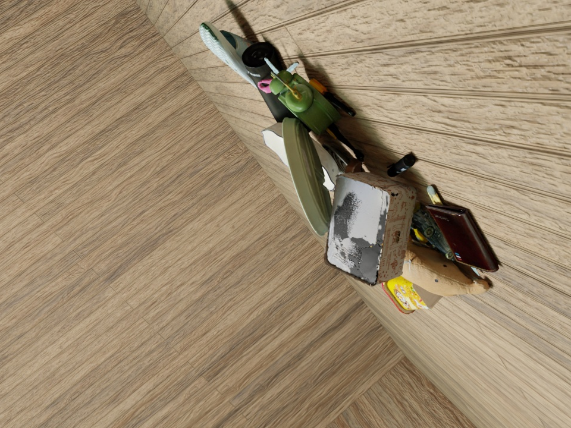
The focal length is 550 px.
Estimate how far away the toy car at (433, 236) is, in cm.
97.4
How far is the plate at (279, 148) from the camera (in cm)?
123.7
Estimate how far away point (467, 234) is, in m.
0.853
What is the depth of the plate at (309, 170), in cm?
101.5
